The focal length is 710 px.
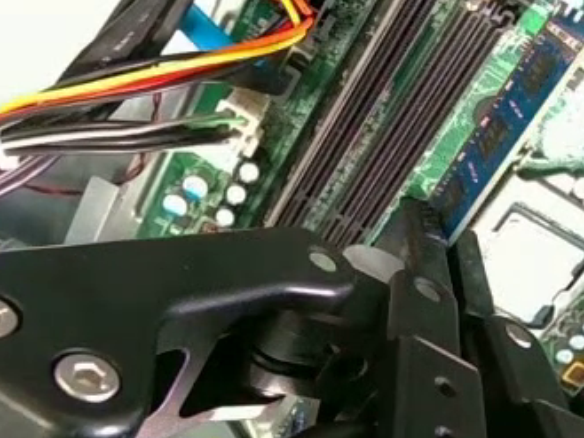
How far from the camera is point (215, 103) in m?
0.219

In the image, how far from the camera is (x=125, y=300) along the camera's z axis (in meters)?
0.089

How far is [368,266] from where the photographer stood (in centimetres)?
14.0

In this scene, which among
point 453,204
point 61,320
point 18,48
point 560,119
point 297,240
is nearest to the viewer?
point 61,320

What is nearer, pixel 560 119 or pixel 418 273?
pixel 418 273

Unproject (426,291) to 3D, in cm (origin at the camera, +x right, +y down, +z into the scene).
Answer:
(2.4, 1.3, 12.5)

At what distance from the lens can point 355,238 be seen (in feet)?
0.764

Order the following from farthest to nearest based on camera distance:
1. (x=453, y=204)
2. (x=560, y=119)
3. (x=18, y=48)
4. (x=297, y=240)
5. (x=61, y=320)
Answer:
(x=18, y=48) > (x=560, y=119) > (x=453, y=204) > (x=297, y=240) > (x=61, y=320)

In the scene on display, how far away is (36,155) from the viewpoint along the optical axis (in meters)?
0.181

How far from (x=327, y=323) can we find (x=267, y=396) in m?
0.015

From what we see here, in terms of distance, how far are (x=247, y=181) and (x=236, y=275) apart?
0.124 meters

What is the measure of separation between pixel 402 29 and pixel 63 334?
0.492ft

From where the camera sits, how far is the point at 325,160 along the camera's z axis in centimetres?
22.3

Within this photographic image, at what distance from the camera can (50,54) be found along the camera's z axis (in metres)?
0.244

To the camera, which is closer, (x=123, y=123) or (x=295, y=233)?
(x=295, y=233)

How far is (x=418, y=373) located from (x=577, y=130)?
149 mm

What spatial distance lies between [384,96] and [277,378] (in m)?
0.123

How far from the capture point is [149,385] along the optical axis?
79 mm

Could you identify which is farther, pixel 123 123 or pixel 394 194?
pixel 394 194

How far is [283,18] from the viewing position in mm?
183

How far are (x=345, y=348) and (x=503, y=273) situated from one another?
0.435 ft

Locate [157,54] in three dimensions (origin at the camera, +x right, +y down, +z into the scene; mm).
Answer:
(-31, -38, 175)

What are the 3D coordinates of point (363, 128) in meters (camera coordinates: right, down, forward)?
(0.022, -0.027, 0.219)
